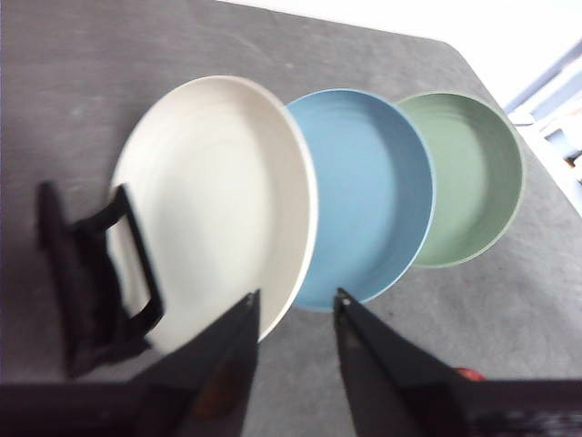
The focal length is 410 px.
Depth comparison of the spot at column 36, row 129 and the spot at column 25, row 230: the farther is the spot at column 36, row 129.
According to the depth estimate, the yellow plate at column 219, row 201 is 31 centimetres from the camera.
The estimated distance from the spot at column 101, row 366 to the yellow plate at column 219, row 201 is 16 centimetres.
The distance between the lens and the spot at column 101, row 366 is 32 centimetres.
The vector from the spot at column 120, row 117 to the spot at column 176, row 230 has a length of 19 centimetres.
